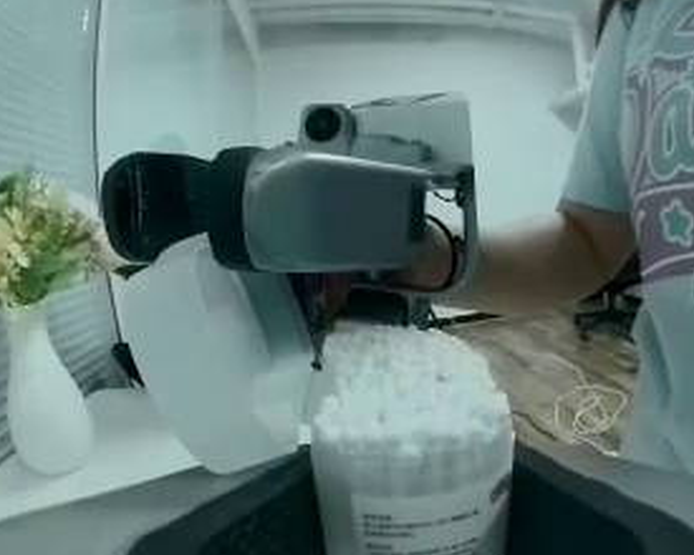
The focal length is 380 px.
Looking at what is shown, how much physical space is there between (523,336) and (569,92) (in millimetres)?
2153

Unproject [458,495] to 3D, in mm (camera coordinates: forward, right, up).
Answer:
(68, 21, -44)

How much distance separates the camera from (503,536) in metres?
0.08

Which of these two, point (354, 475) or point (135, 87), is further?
point (135, 87)

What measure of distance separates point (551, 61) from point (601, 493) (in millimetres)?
3841

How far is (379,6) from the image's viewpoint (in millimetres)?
2407

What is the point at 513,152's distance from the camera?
114.63 inches

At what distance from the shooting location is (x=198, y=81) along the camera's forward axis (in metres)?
1.37

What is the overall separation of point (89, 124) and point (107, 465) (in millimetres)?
625

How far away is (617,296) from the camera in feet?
8.27

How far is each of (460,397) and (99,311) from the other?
0.81m

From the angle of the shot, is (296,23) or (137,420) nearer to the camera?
(137,420)

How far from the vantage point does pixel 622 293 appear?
2.51 metres

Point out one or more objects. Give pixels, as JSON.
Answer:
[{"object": "lid", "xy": [203, 367]}, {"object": "clear cotton swab container", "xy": [417, 528]}]

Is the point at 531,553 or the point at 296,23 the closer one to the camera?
the point at 531,553

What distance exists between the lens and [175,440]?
1.499ft

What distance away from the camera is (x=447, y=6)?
7.846 feet

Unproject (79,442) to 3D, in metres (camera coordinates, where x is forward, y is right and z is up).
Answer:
(0.389, -0.312, -0.191)
